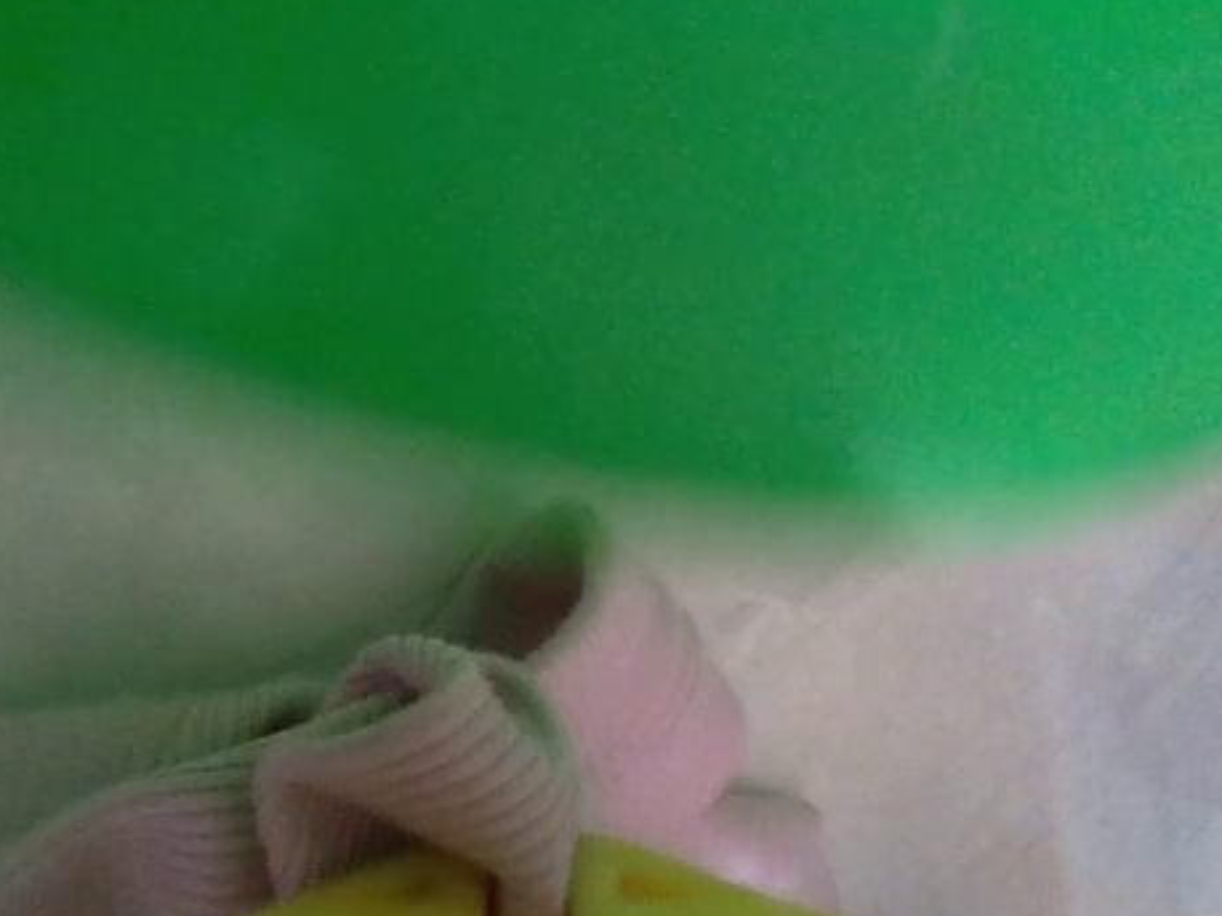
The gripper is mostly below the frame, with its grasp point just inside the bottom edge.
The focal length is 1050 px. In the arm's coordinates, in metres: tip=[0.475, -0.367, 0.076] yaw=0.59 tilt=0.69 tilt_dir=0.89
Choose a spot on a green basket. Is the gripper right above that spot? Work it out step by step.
Green basket: pixel (618, 107)
Where the gripper would land: (302, 702)
Error right in the picture: about 0.051 m
Error up in the picture: about 0.071 m
Picture right, in the arm's axes = (cos(yaw), sin(yaw)) = (cos(0.59), sin(0.59)) = (0.831, 0.556)
Picture up, in the arm's axes = (-sin(yaw), cos(yaw)) = (-0.556, 0.831)
Move = error right * picture right + error up * picture up = 0.051 * (0.831, 0.556) + 0.071 * (-0.556, 0.831) = (0.003, 0.087) m
Goal = tip + move = (0.475, -0.367) + (0.003, 0.087) = (0.478, -0.280) m
Length of the move = sqrt(0.003^2 + 0.087^2) = 0.087 m
Lined up (within 0.02 m)? 0.087 >= 0.02, so no
